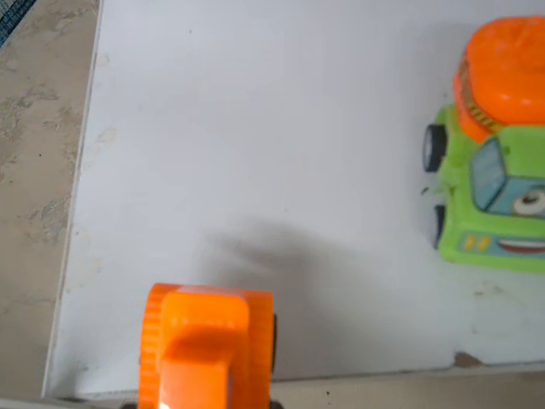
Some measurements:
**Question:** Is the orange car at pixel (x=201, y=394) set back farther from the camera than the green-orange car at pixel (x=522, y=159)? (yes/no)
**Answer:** No.

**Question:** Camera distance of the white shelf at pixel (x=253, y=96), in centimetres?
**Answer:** 15.4 cm.

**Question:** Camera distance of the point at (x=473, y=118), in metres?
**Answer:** 0.102 m.

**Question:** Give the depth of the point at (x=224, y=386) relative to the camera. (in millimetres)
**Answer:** 71 mm.

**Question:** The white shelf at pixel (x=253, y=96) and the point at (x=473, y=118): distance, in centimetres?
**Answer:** 7.6 cm.

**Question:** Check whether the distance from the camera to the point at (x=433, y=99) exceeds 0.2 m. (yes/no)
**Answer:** No.

